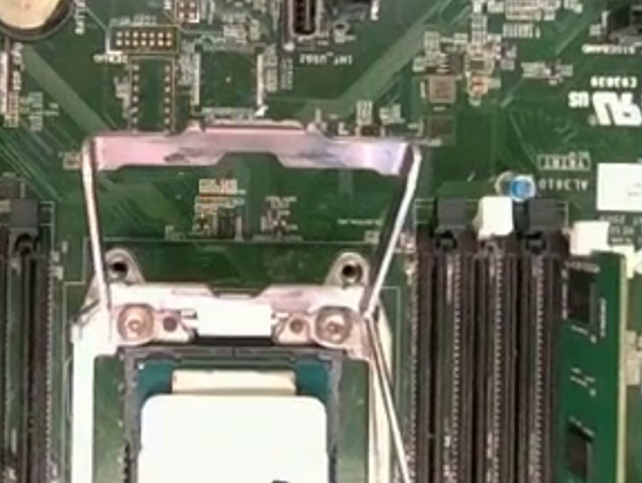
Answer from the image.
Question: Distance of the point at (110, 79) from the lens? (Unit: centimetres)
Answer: The point at (110, 79) sits 20.7 cm from the camera.

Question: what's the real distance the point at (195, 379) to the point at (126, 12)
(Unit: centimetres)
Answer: distance from the point at (195, 379) to the point at (126, 12) is roughly 8.9 cm

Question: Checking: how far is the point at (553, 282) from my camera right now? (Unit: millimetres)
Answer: From where the picture was taken, the point at (553, 282) is about 219 mm away.

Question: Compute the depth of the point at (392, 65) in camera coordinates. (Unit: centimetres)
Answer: In camera coordinates, the point at (392, 65) has a depth of 21.7 cm.

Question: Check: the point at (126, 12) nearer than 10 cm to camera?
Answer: No.

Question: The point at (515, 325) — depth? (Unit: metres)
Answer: In camera coordinates, the point at (515, 325) has a depth of 0.221 m.

